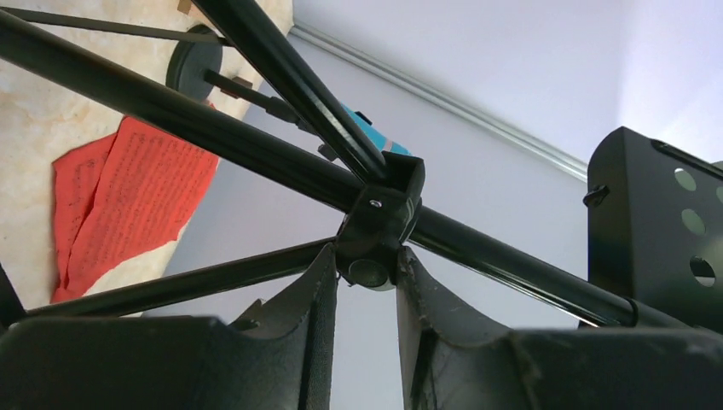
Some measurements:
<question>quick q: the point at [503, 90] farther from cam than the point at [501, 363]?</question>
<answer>Yes.</answer>
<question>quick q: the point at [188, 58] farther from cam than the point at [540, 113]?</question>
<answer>No.</answer>
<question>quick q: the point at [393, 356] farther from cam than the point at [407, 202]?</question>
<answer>Yes.</answer>
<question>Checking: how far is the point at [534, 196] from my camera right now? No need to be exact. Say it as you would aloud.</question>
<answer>Ninety-five centimetres.</answer>
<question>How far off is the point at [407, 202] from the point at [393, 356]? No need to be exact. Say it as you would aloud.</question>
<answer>Seventy-seven centimetres.</answer>
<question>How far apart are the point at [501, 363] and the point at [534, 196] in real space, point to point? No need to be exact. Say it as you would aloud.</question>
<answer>One hundred centimetres.</answer>
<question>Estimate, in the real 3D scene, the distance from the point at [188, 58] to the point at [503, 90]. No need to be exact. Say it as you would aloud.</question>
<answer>Sixty-five centimetres.</answer>
